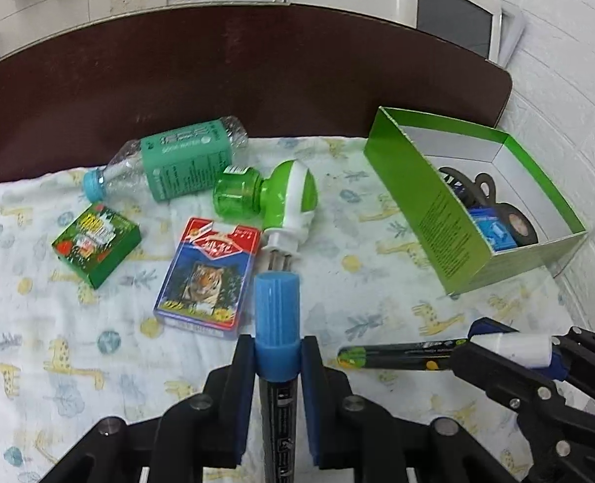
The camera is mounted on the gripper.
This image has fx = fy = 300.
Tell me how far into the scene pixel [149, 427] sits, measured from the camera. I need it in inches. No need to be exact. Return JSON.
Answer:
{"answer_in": 3}
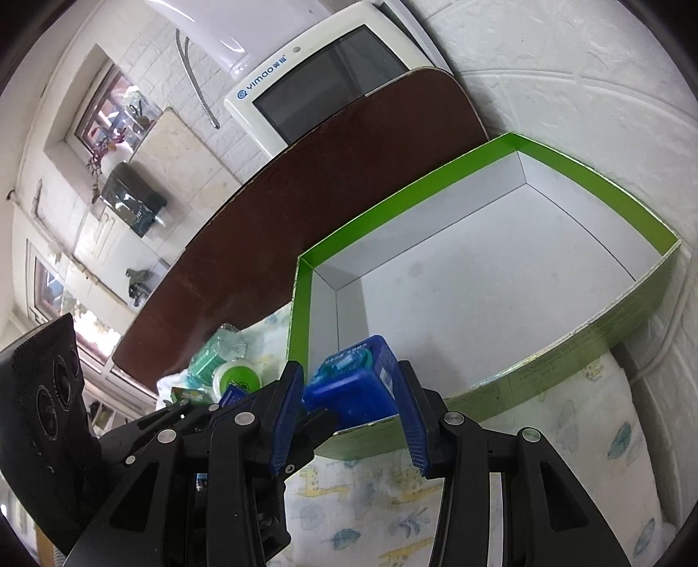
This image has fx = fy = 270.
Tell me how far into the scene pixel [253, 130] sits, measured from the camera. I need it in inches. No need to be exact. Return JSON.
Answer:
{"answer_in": 10}
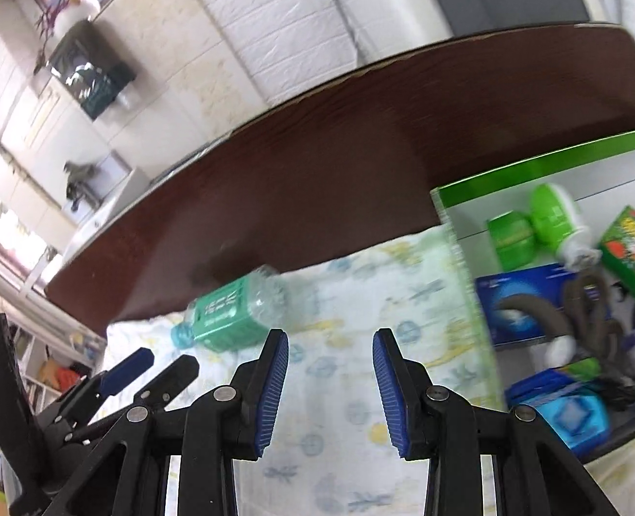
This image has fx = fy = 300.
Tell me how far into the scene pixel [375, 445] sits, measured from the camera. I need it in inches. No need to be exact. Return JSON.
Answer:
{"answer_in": 7}
